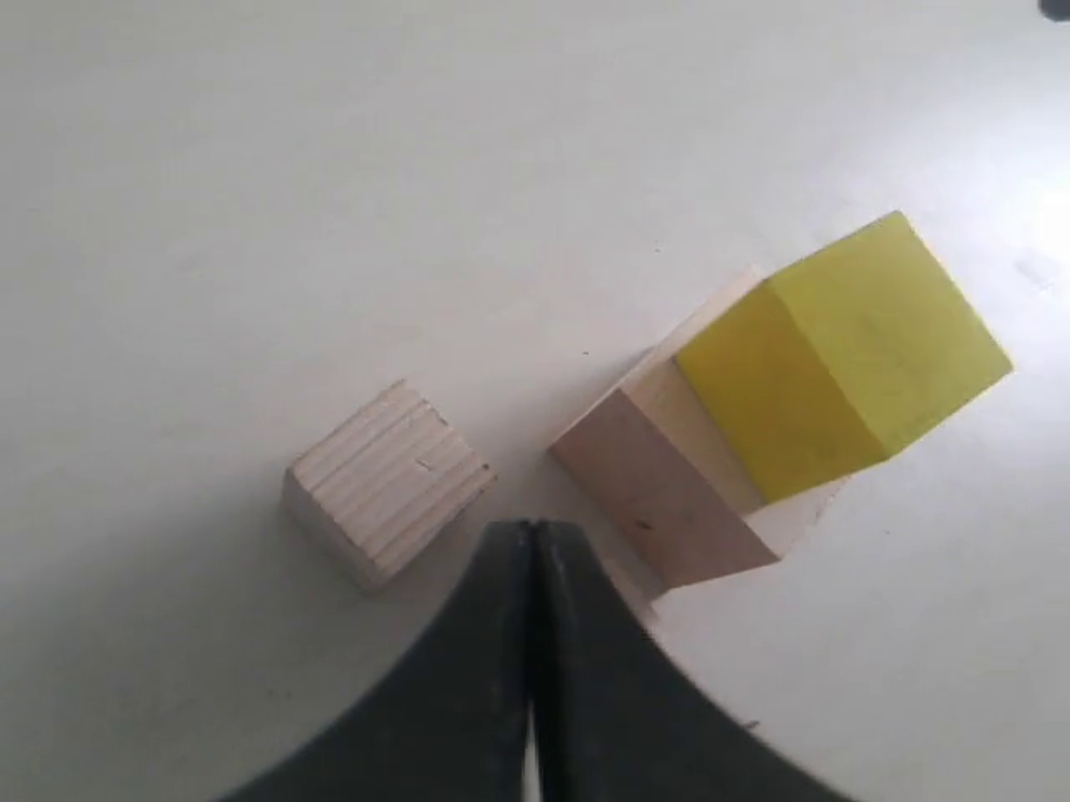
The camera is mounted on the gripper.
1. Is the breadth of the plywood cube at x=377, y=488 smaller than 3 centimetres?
No
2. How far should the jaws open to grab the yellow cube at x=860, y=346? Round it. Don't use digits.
Six centimetres
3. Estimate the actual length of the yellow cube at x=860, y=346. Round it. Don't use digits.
Eight centimetres
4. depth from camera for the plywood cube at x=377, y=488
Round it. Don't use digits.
Twenty-six centimetres
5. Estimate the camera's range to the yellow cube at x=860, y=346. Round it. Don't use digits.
Twenty-three centimetres
